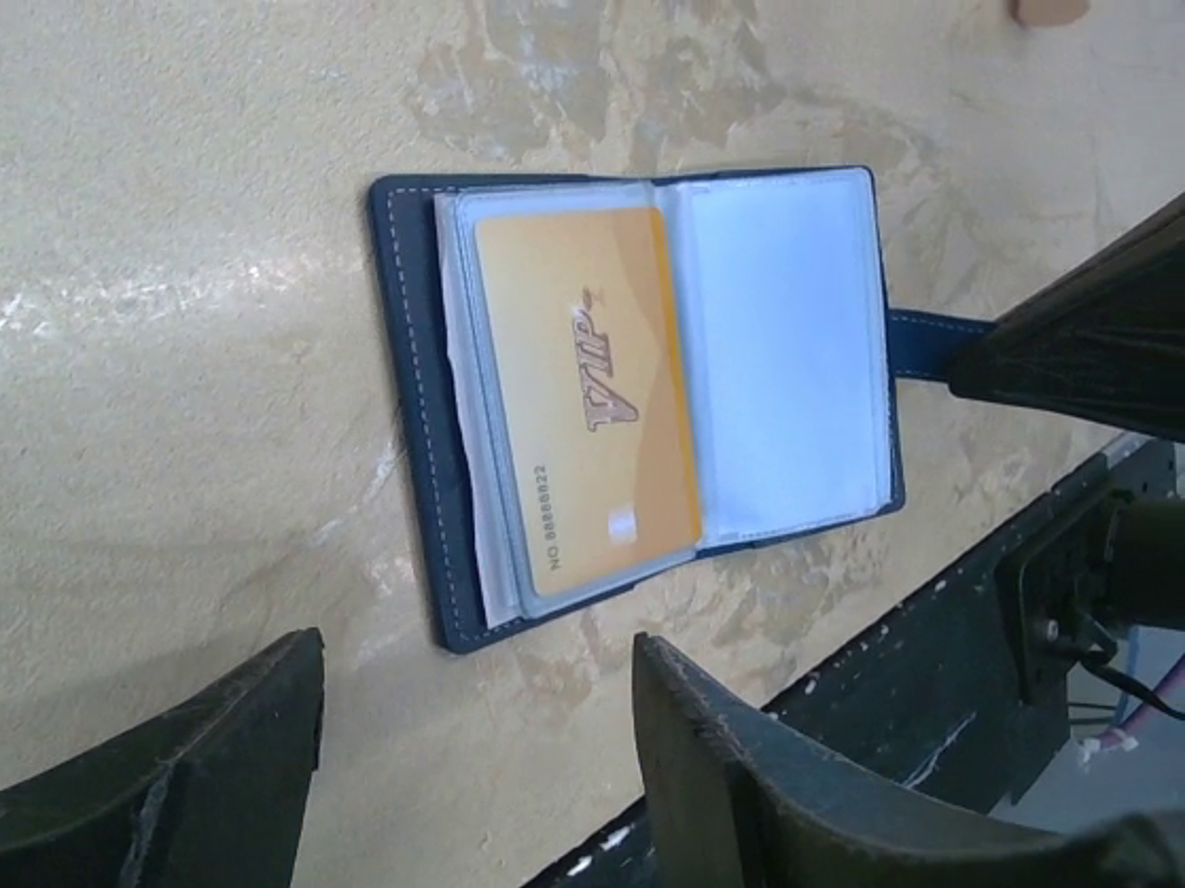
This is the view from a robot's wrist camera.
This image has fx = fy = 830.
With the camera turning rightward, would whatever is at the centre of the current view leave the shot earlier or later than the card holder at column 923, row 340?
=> Earlier.
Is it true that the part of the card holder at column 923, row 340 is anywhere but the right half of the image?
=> No.
